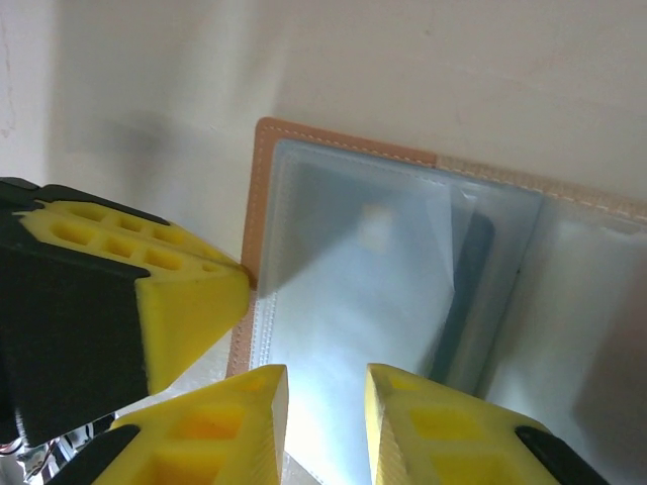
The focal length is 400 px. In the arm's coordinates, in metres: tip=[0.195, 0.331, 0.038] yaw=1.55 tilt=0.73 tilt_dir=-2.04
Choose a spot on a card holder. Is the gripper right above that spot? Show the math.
Card holder: at (344, 293)
Going straight down, the gripper lands at: (370, 356)
Error right in the image ≈ -0.008 m
Error up in the image ≈ 0.017 m
Image right, in the arm's axes = (cos(yaw), sin(yaw)) = (cos(1.55), sin(1.55)) = (0.021, 1.000)
Image up, in the arm's axes = (-sin(yaw), cos(yaw)) = (-1.000, 0.021)
Move = error right × image right + error up × image up = -0.008 × (0.021, 1.000) + 0.017 × (-1.000, 0.021) = (-0.017, -0.008) m
New position = tip + move = (0.195, 0.331) + (-0.017, -0.008) = (0.178, 0.323) m
Length of the move = √((-0.017)² + (-0.008)²) = 0.019 m
Lined up (within 0.02 m)? 0.019 < 0.02, so yes
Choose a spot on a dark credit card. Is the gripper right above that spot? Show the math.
Dark credit card: at (467, 293)
Going straight down, the gripper lands at: (370, 356)
Error right in the image ≈ 0.026 m
Error up in the image ≈ 0.023 m
Image right, in the arm's axes = (cos(yaw), sin(yaw)) = (cos(1.55), sin(1.55)) = (0.021, 1.000)
Image up, in the arm's axes = (-sin(yaw), cos(yaw)) = (-1.000, 0.021)
Move = error right × image right + error up × image up = 0.026 × (0.021, 1.000) + 0.023 × (-1.000, 0.021) = (-0.022, 0.026) m
New position = tip + move = (0.195, 0.331) + (-0.022, 0.026) = (0.173, 0.357) m
Length of the move = √((-0.022)² + 0.026²) = 0.034 m
Lined up (within 0.02 m)? 0.034 ≥ 0.02, so no
